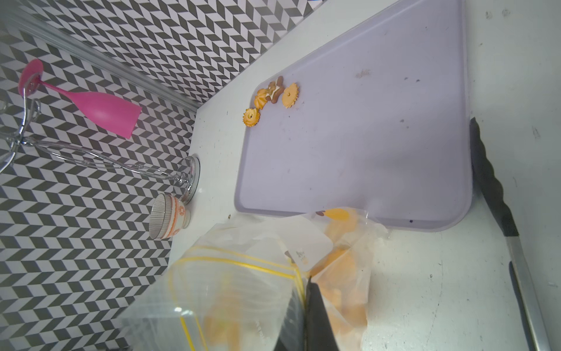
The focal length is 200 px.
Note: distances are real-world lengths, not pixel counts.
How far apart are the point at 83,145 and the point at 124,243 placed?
272 mm

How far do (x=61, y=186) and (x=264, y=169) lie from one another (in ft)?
1.758

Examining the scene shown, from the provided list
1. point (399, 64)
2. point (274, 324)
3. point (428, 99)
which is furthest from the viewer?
point (399, 64)

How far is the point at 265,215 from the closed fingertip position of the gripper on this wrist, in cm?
24.0

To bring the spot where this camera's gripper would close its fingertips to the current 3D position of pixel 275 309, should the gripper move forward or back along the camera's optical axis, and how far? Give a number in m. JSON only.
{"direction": "back", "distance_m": 0.019}

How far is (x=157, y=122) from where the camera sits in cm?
66.2

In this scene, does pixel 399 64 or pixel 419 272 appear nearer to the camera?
pixel 419 272

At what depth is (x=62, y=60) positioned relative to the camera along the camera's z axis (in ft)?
1.637

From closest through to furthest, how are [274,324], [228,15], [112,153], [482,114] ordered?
[274,324] < [482,114] < [228,15] < [112,153]

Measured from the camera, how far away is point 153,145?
650 mm

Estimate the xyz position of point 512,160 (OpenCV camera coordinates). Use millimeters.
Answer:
(185, -15, 159)

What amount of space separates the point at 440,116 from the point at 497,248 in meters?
0.120

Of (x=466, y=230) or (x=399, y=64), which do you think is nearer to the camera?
(x=466, y=230)

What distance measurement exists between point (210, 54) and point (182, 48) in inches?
2.84

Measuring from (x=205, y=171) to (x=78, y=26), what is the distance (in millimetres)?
446

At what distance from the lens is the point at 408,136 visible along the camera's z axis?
0.708 feet

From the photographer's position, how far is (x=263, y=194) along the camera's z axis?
349 mm

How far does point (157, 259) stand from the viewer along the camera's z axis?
0.637m

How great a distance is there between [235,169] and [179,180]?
0.938 ft

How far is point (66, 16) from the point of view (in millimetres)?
464

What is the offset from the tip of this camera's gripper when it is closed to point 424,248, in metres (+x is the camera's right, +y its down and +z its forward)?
(0.131, 0.011, 0.092)

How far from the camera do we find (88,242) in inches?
20.55

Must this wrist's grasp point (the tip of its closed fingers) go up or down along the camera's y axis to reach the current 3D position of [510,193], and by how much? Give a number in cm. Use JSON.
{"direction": "up", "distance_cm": 4.1}

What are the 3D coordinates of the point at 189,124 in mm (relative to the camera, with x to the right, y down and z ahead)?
(-360, -192, 736)

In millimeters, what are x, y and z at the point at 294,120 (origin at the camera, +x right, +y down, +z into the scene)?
(15, -93, 336)

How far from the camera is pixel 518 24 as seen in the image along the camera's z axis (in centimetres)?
17.7

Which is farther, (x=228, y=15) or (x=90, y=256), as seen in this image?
(x=90, y=256)
